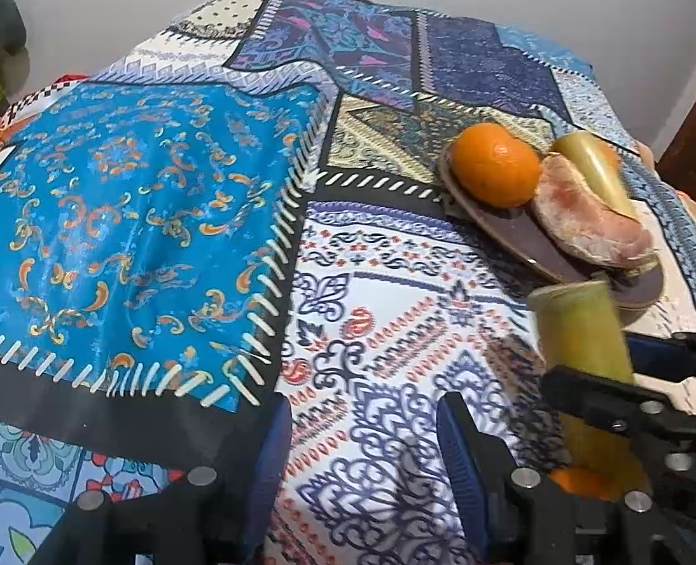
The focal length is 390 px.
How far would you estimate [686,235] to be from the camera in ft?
0.995

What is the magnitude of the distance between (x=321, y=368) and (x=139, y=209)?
12.5cm

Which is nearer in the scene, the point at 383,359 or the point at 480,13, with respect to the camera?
the point at 383,359

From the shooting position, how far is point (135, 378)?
5.43 inches

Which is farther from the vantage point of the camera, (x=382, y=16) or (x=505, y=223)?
(x=382, y=16)

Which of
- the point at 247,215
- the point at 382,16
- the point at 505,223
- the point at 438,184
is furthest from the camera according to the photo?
the point at 382,16

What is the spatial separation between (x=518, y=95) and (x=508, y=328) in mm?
347

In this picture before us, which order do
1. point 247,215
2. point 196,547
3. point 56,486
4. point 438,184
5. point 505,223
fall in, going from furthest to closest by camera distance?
point 438,184 → point 505,223 → point 247,215 → point 56,486 → point 196,547

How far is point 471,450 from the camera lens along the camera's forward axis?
0.277 feet

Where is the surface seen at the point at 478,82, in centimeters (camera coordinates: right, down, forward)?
(15.3, -24.2, 40.8)

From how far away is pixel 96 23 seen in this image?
0.866 metres

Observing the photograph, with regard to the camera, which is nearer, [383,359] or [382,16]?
[383,359]

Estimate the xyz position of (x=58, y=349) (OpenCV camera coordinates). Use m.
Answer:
(-0.139, 0.029, 0.148)

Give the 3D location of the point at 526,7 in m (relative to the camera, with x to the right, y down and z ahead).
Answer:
(0.638, -1.033, 1.069)

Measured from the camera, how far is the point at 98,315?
6.36 inches

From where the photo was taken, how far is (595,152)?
0.231 metres

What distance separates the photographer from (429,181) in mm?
266

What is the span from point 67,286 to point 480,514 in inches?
7.62

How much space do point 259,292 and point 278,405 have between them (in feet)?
0.292

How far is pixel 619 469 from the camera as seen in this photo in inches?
4.60

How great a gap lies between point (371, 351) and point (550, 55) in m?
0.587

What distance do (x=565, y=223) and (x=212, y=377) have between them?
228 millimetres

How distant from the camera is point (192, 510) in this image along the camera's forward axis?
0.061 m
